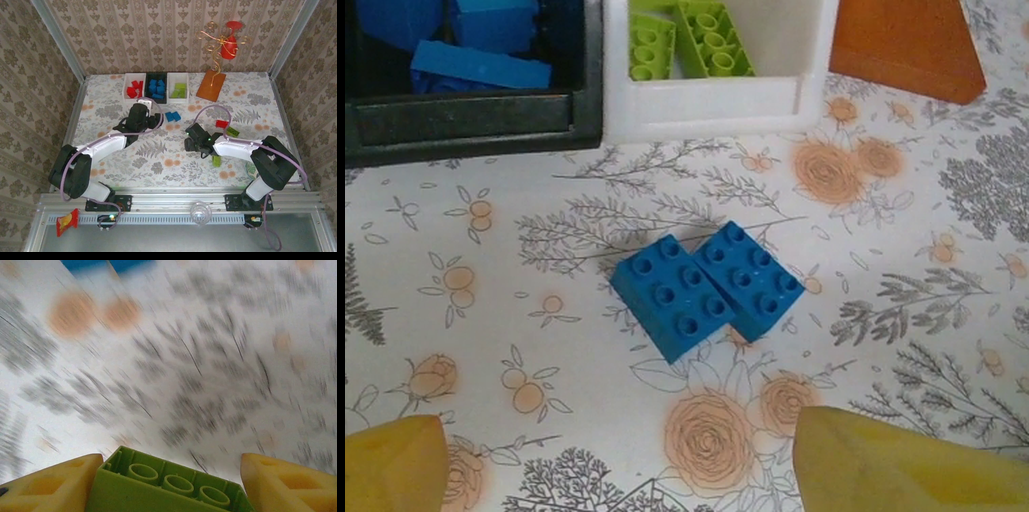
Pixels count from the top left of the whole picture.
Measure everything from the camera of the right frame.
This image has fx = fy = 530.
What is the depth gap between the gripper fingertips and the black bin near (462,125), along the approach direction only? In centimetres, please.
15.8 centimetres
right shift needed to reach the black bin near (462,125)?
No
